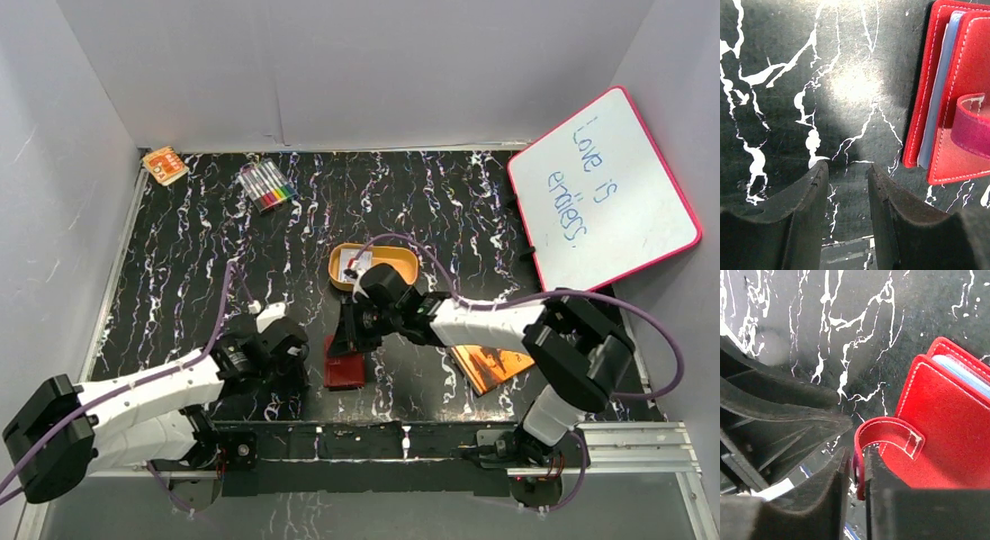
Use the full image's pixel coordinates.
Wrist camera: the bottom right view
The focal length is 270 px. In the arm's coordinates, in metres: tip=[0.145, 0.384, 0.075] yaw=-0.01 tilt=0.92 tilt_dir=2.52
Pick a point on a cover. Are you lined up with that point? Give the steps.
Cover: pixel (966, 430)
Going straight down, the gripper lands at: (887, 438)
Gap right in the picture ≈ 0.045 m
Gap up in the picture ≈ 0.017 m
Picture right, in the arm's axes = (cos(yaw), sin(yaw)) = (cos(-0.01), sin(-0.01)) = (1.000, -0.010)
Picture up, in the arm's axes = (-sin(yaw), cos(yaw)) = (0.010, 1.000)
Move = gap right × picture right + gap up × picture up = 0.045 × (1.000, -0.010) + 0.017 × (0.010, 1.000) = (0.045, 0.017) m
New position = tip + move = (0.145, 0.384) + (0.045, 0.017) = (0.190, 0.401) m
Distance to move = √(0.045² + 0.017²) = 0.048 m
Lined up (within 0.02 m)? 0.048 ≥ 0.02, so no
